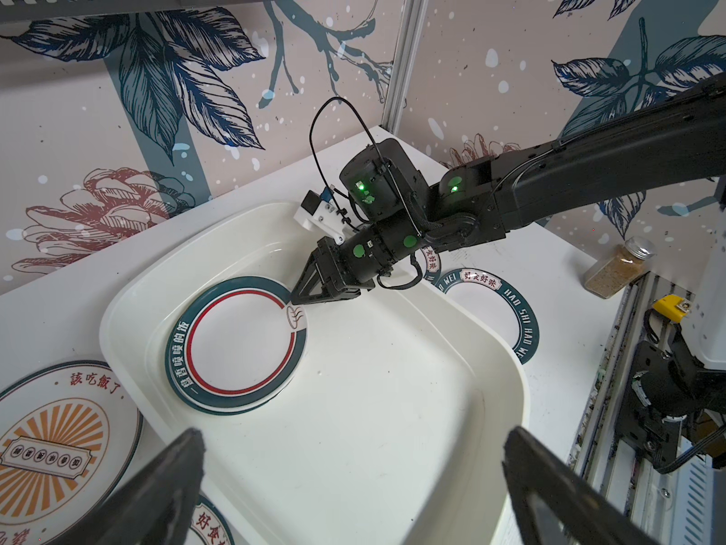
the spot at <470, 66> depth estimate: 708 millimetres.
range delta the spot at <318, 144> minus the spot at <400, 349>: 294 millimetres.
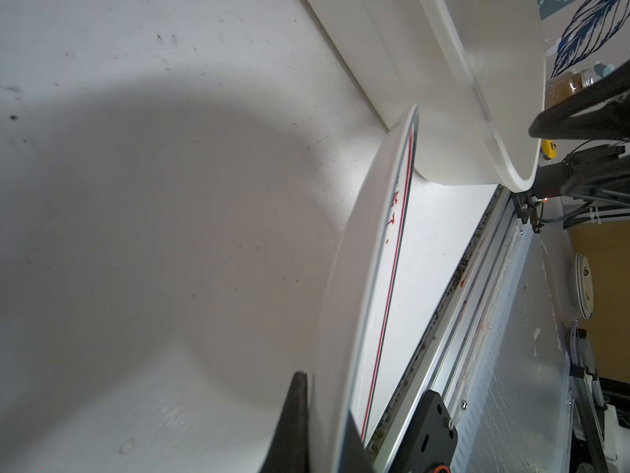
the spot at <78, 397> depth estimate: 112 millimetres.
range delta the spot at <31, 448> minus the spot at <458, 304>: -235 millimetres.
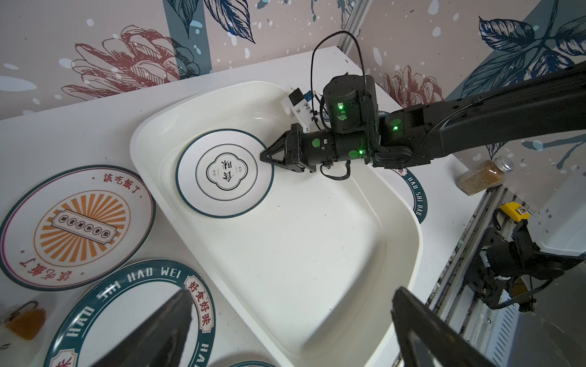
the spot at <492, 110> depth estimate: 238 millimetres.
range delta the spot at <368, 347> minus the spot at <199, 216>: -89 millimetres.
